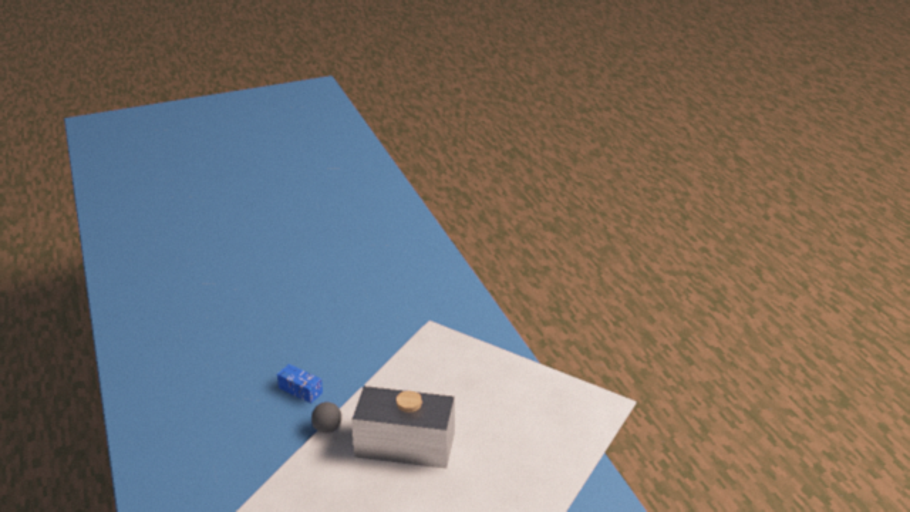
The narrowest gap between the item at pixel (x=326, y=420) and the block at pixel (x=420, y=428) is 0.026 metres.
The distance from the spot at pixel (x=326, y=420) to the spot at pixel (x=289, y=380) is 0.095 metres.
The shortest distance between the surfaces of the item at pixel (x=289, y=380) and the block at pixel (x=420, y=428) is 0.080 metres.
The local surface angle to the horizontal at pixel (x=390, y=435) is 90°.
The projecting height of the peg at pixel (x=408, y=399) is 0.007 metres.
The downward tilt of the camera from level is 35°.
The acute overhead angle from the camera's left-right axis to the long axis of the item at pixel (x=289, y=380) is 32°.
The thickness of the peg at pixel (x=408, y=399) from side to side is 0.029 metres.
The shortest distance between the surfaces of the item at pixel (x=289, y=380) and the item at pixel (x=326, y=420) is 0.032 metres.
